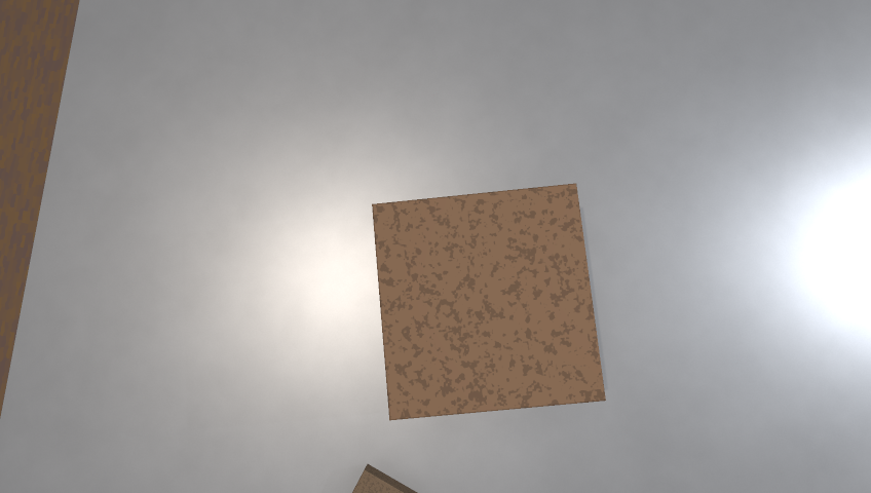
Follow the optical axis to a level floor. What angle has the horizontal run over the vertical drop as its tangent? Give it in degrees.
7°
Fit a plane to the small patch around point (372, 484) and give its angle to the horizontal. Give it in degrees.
0°
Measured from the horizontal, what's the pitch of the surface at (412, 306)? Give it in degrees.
0°
